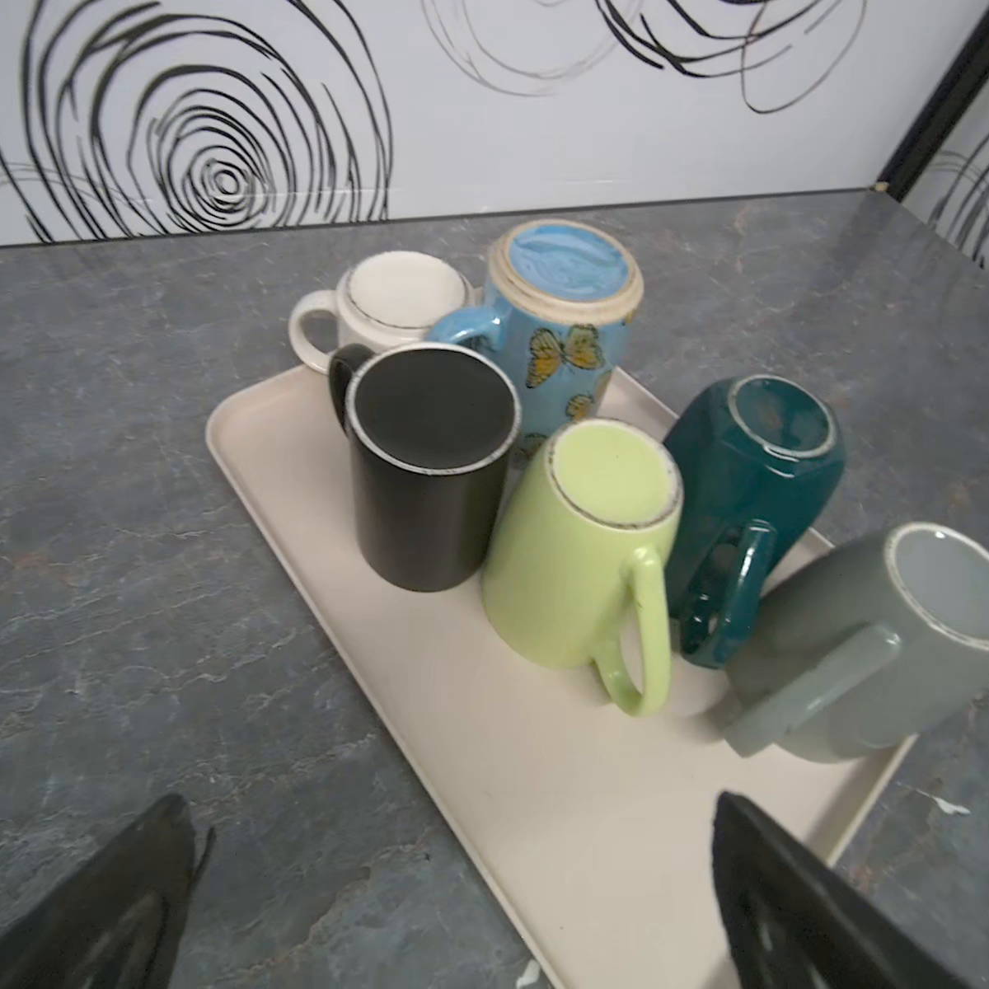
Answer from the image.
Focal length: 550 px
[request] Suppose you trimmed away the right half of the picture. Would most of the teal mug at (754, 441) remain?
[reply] no
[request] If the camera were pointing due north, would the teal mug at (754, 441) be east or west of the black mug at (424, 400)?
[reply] east
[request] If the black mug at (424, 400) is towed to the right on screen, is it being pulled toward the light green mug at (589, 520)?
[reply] yes
